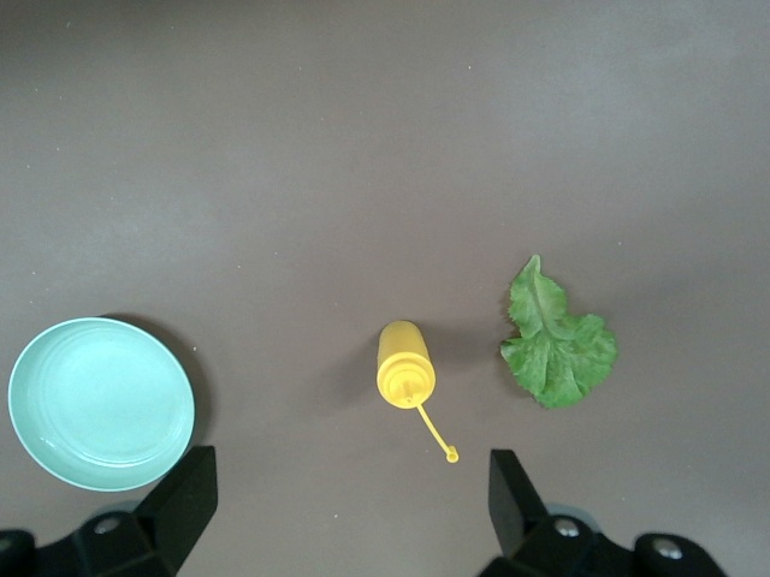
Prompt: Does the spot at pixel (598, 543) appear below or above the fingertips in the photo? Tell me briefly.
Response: In the photo, the spot at pixel (598, 543) is below the fingertips.

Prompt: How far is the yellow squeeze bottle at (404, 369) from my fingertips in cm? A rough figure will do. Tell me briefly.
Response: approx 21 centimeters

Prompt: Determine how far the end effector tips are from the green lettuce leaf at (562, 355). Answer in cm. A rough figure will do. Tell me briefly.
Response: It measures 41 centimeters.

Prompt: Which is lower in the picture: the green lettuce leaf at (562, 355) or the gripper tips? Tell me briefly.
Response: In the picture, the gripper tips appear lower than the green lettuce leaf at (562, 355).

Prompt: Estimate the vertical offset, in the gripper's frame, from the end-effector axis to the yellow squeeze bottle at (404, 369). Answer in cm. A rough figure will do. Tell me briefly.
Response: The gripper should go 3 centimeters down.

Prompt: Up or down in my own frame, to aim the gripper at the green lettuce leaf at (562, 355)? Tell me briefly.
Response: Go down.

